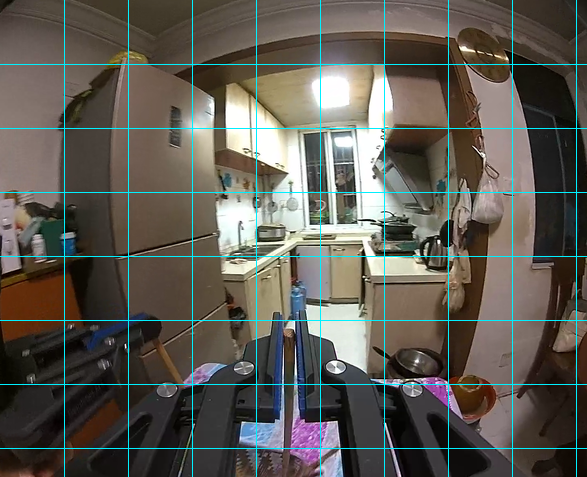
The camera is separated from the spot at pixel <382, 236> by 2.11 meters.
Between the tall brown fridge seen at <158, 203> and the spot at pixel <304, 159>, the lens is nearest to the tall brown fridge seen at <158, 203>.
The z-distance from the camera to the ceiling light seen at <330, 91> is 2.22 meters.
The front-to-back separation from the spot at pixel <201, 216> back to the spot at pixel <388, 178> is 1.39 meters.
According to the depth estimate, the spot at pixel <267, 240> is 3.12 meters from the camera.
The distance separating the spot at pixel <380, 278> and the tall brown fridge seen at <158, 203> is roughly 1.22 meters.
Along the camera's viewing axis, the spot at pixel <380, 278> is 1.40 meters out.
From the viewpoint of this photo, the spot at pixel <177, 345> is 0.85 meters away.
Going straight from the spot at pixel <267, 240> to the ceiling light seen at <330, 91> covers 1.90 meters.
